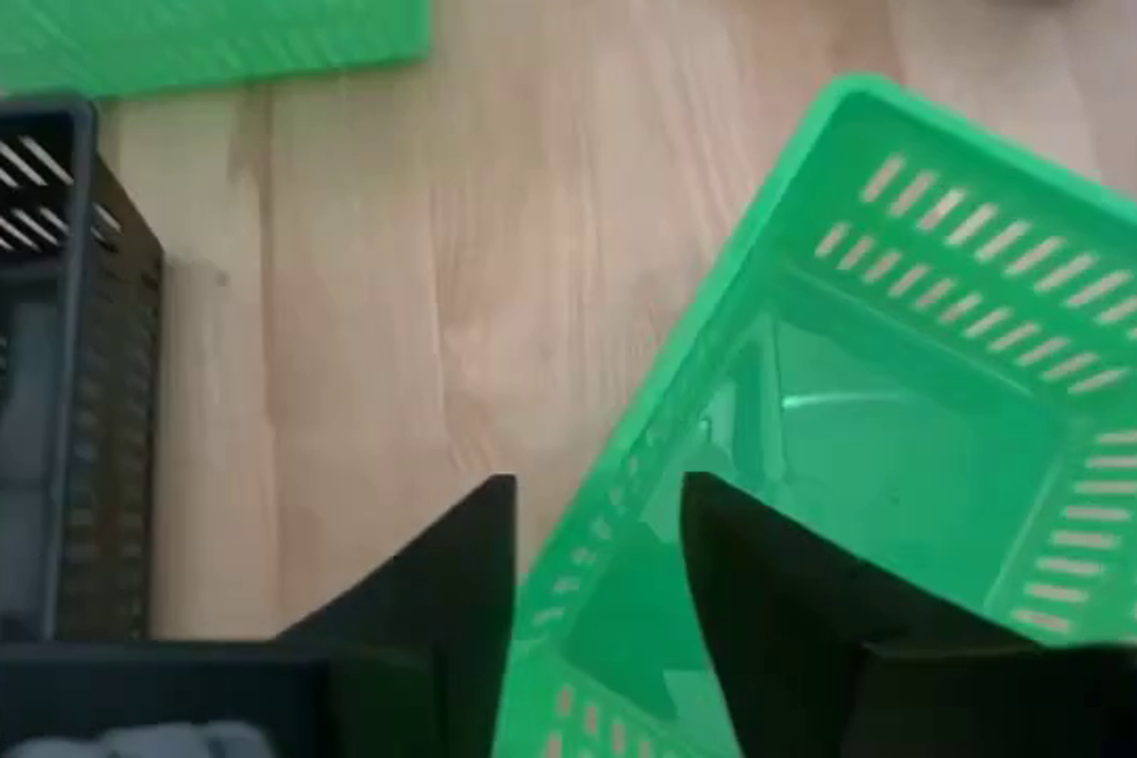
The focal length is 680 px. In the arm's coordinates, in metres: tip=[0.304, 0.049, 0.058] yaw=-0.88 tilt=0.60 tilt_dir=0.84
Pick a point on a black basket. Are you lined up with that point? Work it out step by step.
Black basket: pixel (7, 245)
Spot straight below the gripper: (597, 501)
Offset right in the picture ≈ -0.158 m
Offset up in the picture ≈ 0.070 m
Picture right, in the arm's axes = (cos(yaw), sin(yaw)) = (cos(-0.88), sin(-0.88)) = (0.637, -0.771)
Picture up, in the arm's axes = (-sin(yaw), cos(yaw)) = (0.771, 0.637)
Move = offset right × picture right + offset up × picture up = -0.158 × (0.637, -0.771) + 0.070 × (0.771, 0.637) = (-0.047, 0.166) m
Target = tip + move = (0.304, 0.049) + (-0.047, 0.166) = (0.257, 0.215) m
Distance to move = √((-0.047)² + 0.166²) = 0.173 m
Lined up (within 0.02 m)? 0.173 ≥ 0.02, so no
